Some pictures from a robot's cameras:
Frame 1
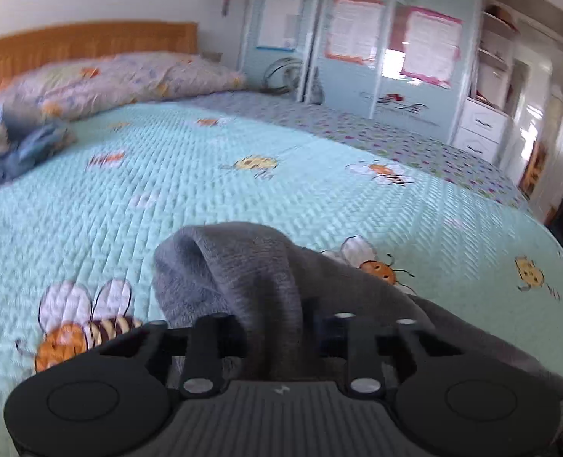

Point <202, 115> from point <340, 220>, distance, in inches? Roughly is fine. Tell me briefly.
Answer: About 29 inches, straight-line.
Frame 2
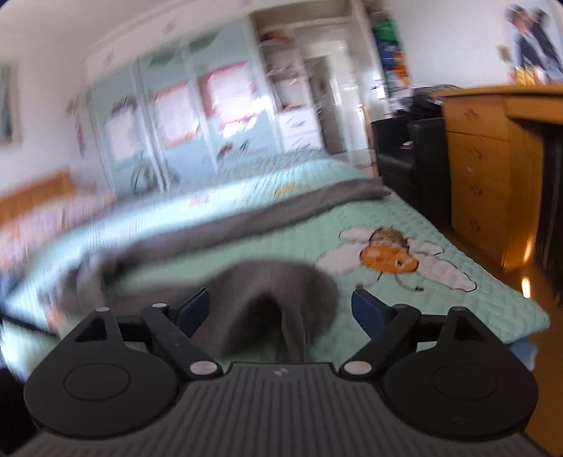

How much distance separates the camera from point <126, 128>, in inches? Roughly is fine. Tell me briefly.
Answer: Approximately 97 inches.
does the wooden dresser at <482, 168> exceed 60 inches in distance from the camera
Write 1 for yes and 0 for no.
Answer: 0
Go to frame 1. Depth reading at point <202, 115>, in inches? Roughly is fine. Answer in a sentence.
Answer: Its depth is about 36 inches.
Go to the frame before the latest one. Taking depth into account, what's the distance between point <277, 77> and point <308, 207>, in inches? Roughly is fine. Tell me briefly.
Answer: 97 inches
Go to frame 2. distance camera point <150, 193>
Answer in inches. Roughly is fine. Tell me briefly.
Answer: 108 inches from the camera.
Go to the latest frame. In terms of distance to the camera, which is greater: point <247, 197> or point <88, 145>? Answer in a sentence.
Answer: Point <88, 145>, it's more distant.
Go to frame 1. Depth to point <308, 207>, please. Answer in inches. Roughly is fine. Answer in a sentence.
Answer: The depth is 17 inches.
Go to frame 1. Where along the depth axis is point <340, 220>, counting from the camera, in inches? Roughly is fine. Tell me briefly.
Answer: Roughly 16 inches from the viewpoint.
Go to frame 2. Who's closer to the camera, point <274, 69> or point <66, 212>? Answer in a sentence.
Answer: The nearer one is point <66, 212>.
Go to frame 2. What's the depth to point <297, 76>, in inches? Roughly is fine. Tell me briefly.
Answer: Depth: 106 inches.
